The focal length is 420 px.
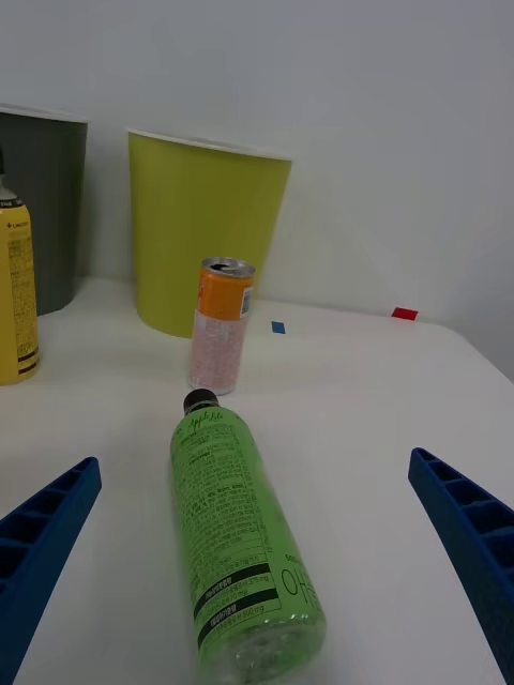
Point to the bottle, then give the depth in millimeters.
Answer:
(239, 524), 227 millimeters

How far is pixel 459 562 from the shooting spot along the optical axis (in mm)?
107

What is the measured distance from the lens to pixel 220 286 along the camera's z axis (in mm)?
381

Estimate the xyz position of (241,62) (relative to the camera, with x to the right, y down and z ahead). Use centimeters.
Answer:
(-1.8, -36.6, 54.2)

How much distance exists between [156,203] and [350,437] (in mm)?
322

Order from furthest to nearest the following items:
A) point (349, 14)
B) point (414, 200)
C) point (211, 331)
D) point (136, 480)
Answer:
point (414, 200) > point (349, 14) > point (211, 331) > point (136, 480)

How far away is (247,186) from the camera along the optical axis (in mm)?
453

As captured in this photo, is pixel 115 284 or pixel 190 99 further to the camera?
pixel 115 284

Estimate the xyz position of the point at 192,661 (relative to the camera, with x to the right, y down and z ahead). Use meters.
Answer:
(-0.034, 0.170, 0.221)

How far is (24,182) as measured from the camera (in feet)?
1.43

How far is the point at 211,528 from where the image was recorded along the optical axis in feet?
0.76

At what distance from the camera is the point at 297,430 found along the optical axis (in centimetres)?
41.3

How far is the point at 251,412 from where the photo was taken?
1.399ft

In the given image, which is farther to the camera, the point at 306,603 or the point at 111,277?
the point at 111,277

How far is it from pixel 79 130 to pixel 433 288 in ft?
1.90

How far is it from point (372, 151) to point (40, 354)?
518 mm

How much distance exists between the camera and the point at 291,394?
0.47m

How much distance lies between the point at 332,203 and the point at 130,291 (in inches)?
13.26
